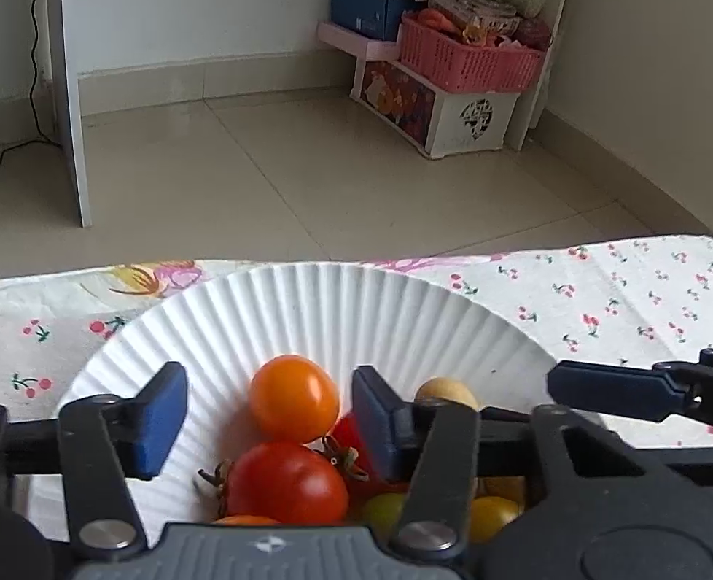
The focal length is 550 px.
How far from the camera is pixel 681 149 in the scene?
94.8 cm

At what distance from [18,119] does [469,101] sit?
3.005 feet

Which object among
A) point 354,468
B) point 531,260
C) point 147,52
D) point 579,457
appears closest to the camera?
point 579,457

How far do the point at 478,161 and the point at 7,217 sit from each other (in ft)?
3.091

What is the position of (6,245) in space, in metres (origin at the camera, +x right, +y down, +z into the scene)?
(-0.522, -0.061, 0.694)

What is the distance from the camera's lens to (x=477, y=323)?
0.236 metres

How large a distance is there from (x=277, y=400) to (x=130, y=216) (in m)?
0.724

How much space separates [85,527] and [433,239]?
2.910 feet

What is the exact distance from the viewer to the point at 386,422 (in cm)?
10.9

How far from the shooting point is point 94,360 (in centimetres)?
17.3

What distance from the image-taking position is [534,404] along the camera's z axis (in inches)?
8.60

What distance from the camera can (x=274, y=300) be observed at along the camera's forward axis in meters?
0.223

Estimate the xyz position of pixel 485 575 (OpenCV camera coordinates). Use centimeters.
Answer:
(1.6, 3.3, 5.6)

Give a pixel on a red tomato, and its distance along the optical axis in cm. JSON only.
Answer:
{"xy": [286, 483], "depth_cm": 16.1}

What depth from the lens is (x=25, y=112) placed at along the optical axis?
2.835 ft

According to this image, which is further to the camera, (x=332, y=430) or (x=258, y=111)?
(x=258, y=111)

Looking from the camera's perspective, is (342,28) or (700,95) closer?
(700,95)

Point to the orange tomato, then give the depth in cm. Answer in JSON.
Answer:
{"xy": [294, 399], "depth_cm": 18.2}

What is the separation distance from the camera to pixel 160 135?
3.311 ft
